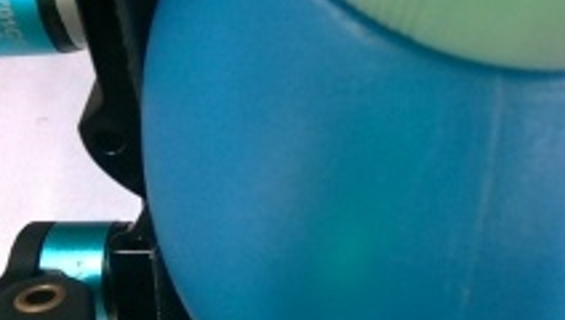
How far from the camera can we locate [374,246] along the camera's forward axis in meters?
0.053

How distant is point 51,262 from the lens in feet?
0.260

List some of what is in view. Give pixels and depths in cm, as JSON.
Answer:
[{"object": "blue shoulder", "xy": [401, 238], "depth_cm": 5.2}]

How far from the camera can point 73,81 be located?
37.5cm

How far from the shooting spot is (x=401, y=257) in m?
0.053

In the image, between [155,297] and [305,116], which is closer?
[305,116]

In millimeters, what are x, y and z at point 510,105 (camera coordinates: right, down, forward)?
(19, -5, 49)

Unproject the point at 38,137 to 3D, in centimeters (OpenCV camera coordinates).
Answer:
(-15.1, -1.4, 35.5)

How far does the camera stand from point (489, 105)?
0.162 ft

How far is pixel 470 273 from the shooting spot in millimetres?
53

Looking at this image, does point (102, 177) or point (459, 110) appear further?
point (102, 177)

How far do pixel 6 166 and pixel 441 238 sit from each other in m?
0.344

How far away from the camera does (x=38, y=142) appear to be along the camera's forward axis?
35.3 cm

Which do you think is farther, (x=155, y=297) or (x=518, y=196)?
(x=155, y=297)

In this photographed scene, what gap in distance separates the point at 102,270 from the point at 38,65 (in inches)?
13.32

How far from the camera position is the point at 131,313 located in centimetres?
8.4

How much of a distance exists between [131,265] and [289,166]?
0.038 m
